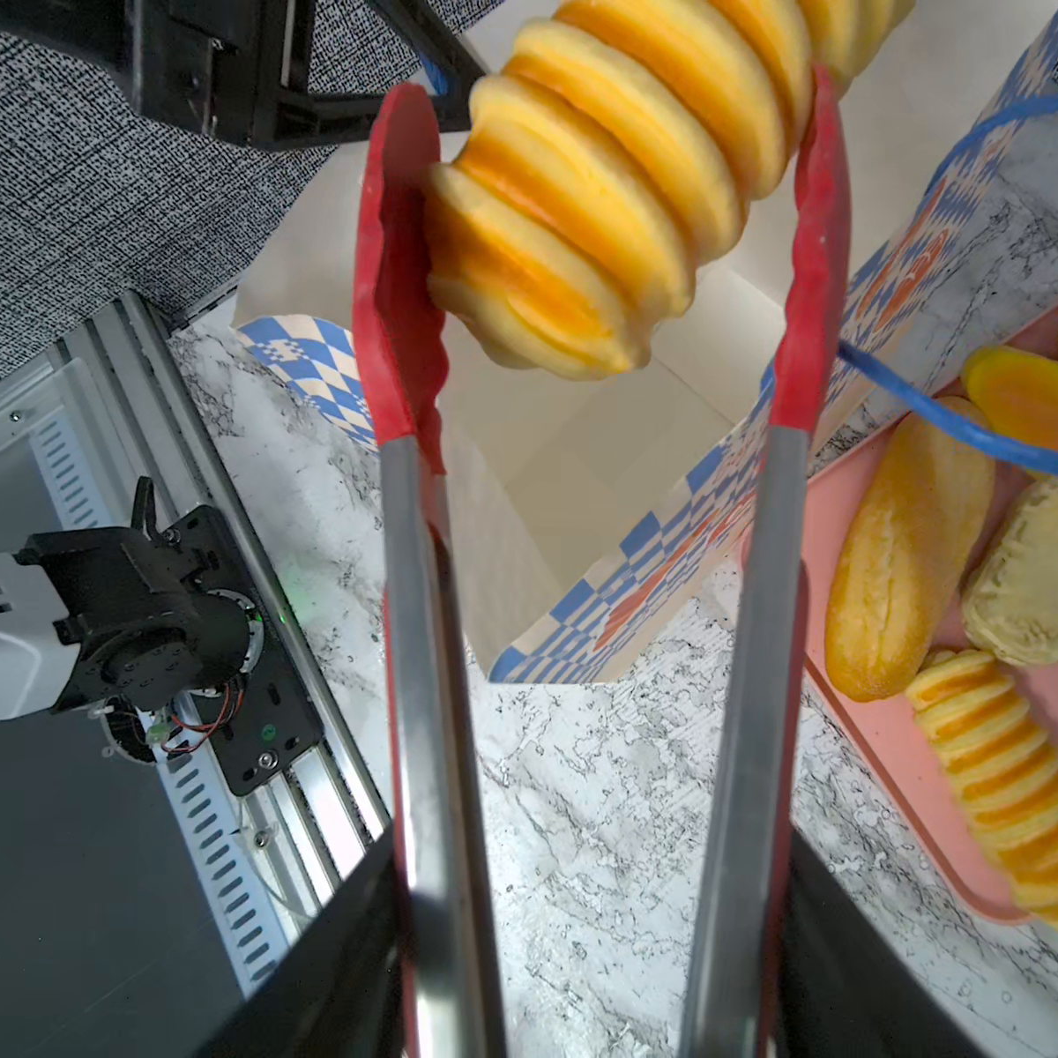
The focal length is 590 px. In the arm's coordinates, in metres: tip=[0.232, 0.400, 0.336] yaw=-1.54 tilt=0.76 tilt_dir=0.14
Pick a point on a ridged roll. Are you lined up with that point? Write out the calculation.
Ridged roll: at (596, 183)
Spot straight below the gripper: (631, 729)
Gap right in the image ≈ 0.004 m
Gap up in the image ≈ 0.102 m
Image right, in the arm's axes = (cos(yaw), sin(yaw)) = (cos(-1.54), sin(-1.54)) = (0.031, -1.000)
Image up, in the arm's axes = (-sin(yaw), cos(yaw)) = (1.000, 0.031)
Move = gap right × image right + gap up × image up = 0.004 × (0.031, -1.000) + 0.102 × (1.000, 0.031) = (0.102, -0.001) m
Goal = tip + move = (0.232, 0.400) + (0.102, -0.001) = (0.334, 0.399) m
Length of the move = √(0.102² + (-0.001)²) = 0.102 m
Lined up (within 0.02 m)? 0.102 ≥ 0.02, so no
